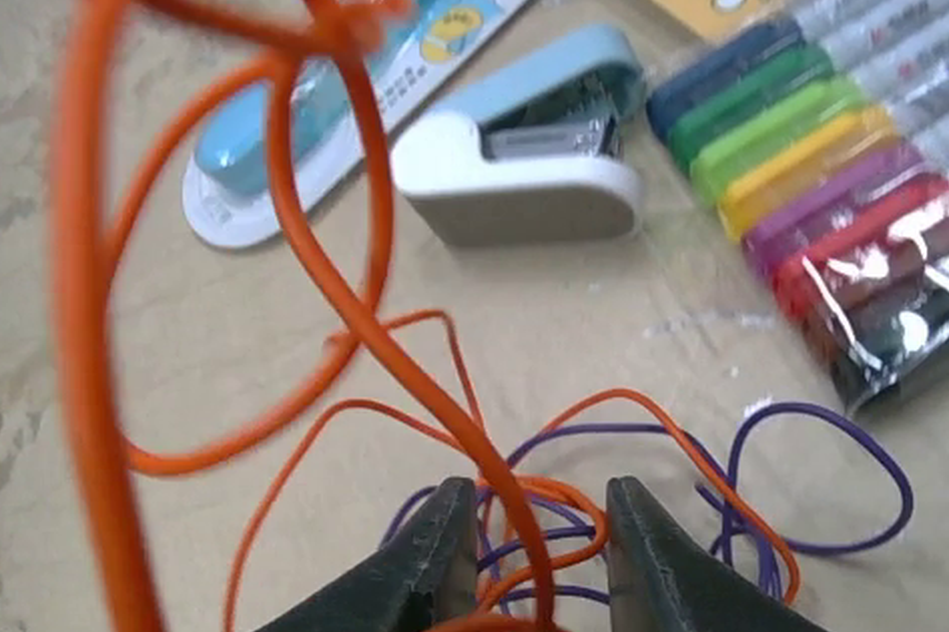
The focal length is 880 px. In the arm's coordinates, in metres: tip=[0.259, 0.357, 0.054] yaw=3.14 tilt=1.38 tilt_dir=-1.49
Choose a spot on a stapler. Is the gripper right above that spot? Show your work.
Stapler: pixel (524, 137)
Where the gripper would land: (623, 563)
Error right in the image ≈ -0.013 m
Error up in the image ≈ 0.103 m
Image right, in the arm's axes = (cos(yaw), sin(yaw)) = (cos(3.14), sin(3.14)) = (-1.000, 0.002)
Image up, in the arm's axes = (-sin(yaw), cos(yaw)) = (-0.002, -1.000)
Move = error right × image right + error up × image up = -0.013 × (-1.000, 0.002) + 0.103 × (-0.002, -1.000) = (0.013, -0.103) m
Goal = tip + move = (0.259, 0.357) + (0.013, -0.103) = (0.272, 0.254) m
Distance to move = √(0.013² + (-0.103)²) = 0.104 m
Lined up (within 0.02 m)? 0.104 ≥ 0.02, so no
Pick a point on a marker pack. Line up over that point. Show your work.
Marker pack: pixel (887, 167)
Where the gripper would land: (623, 563)
Error right in the image ≈ 0.068 m
Error up in the image ≈ 0.073 m
Image right, in the arm's axes = (cos(yaw), sin(yaw)) = (cos(3.14), sin(3.14)) = (-1.000, 0.002)
Image up, in the arm's axes = (-sin(yaw), cos(yaw)) = (-0.002, -1.000)
Move = error right × image right + error up × image up = 0.068 × (-1.000, 0.002) + 0.073 × (-0.002, -1.000) = (-0.068, -0.073) m
Goal = tip + move = (0.259, 0.357) + (-0.068, -0.073) = (0.191, 0.284) m
Distance to move = √((-0.068)² + (-0.073)²) = 0.100 m
Lined up before moving (within 0.02 m)? 0.100 ≥ 0.02, so no
